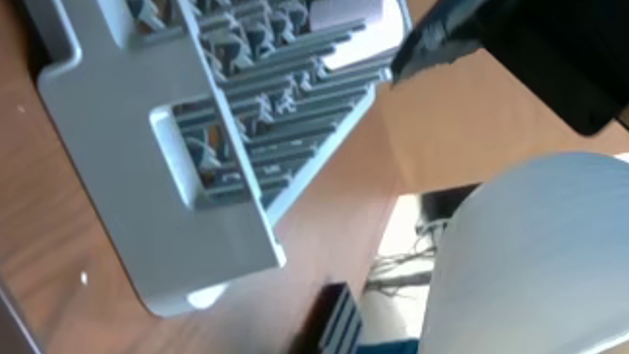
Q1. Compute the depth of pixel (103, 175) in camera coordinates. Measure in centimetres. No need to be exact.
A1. 38

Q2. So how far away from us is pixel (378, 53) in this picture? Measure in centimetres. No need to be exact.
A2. 69

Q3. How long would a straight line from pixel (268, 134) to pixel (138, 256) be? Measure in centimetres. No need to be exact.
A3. 19

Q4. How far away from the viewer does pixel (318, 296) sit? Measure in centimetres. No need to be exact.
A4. 64

